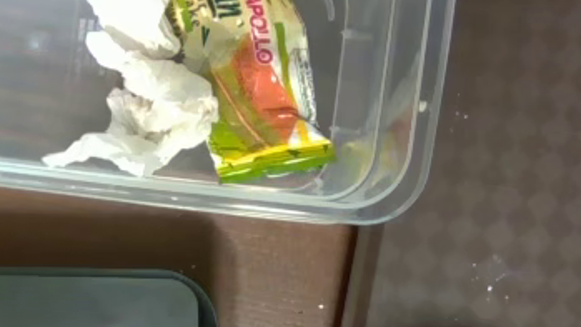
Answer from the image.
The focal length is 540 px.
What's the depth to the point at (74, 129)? Looks like 256 millimeters.
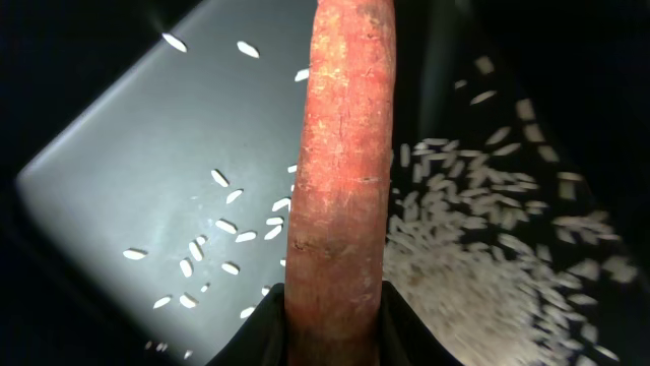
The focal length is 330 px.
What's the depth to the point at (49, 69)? Looks like 90 millimeters.
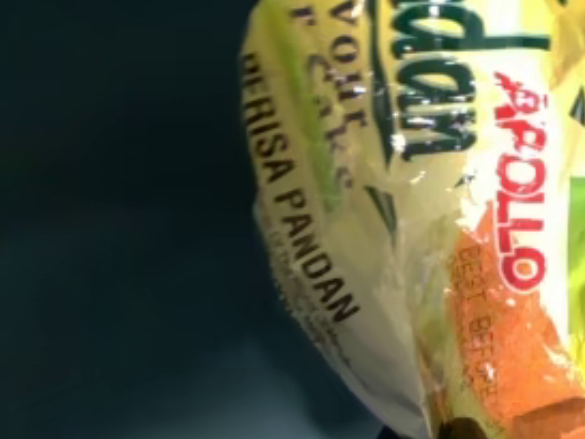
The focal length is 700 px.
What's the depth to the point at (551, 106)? Looks like 84 millimeters.
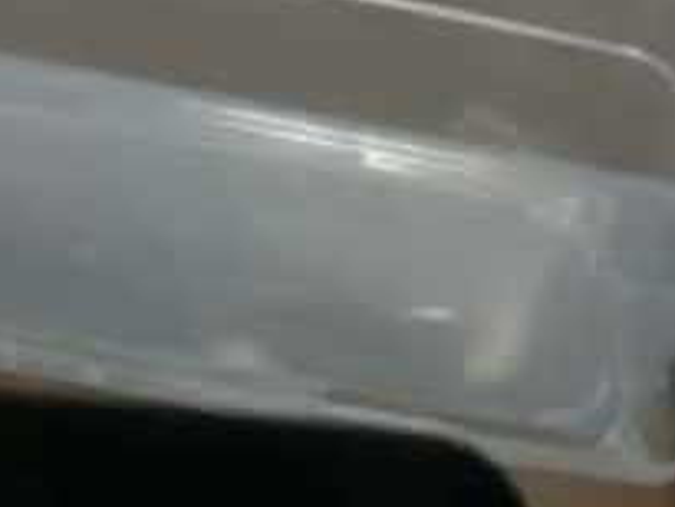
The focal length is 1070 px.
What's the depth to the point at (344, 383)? Looks like 313 millimeters.
